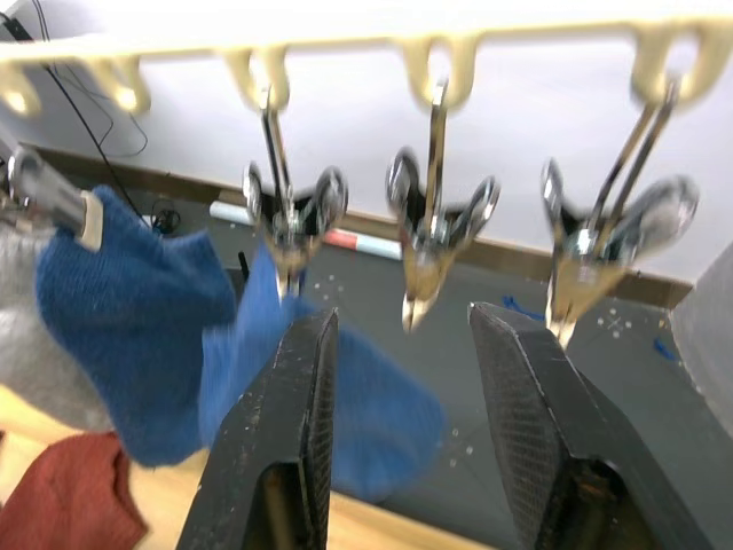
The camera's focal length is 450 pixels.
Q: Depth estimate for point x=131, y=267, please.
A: Depth: 19.3 centimeters.
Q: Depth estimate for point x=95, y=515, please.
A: Depth: 30.2 centimeters.
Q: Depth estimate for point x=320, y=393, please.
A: Depth: 7.1 centimeters.
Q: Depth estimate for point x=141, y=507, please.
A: Depth: 30.8 centimeters.
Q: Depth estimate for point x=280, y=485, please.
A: Depth: 6.0 centimeters.
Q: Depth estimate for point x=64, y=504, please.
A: Depth: 30.6 centimeters.
